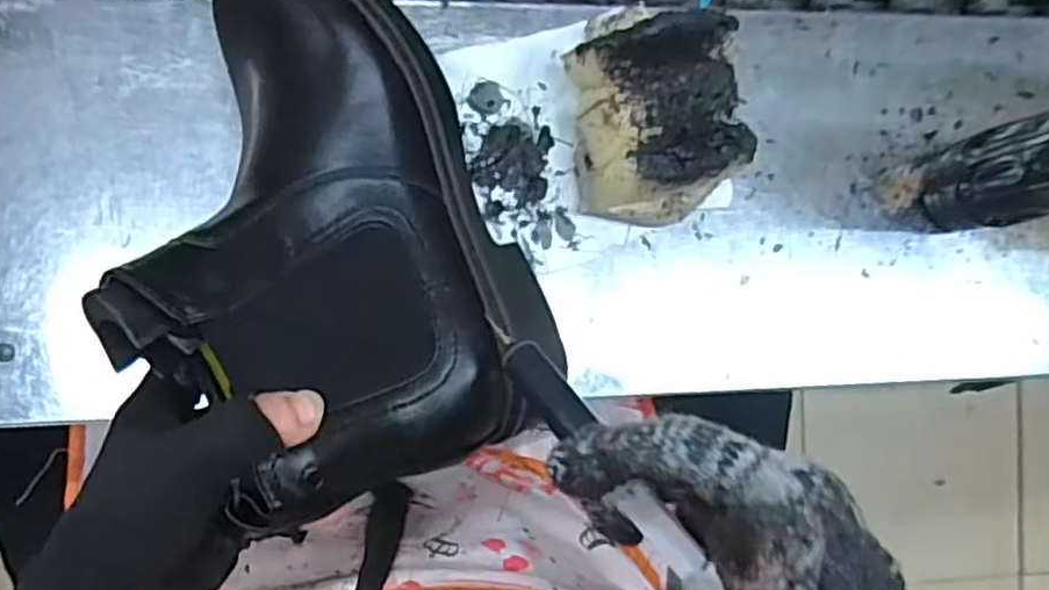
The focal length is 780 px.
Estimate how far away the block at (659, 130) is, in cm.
42.2
